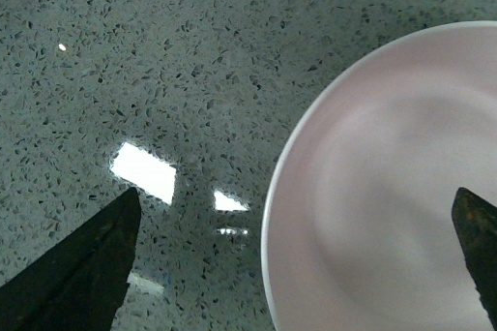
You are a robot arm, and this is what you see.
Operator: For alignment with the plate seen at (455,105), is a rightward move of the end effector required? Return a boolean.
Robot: true
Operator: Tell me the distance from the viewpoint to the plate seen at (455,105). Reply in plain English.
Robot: About 13.9 centimetres.
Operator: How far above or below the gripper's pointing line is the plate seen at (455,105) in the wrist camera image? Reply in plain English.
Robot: Roughly 0.2 centimetres up.
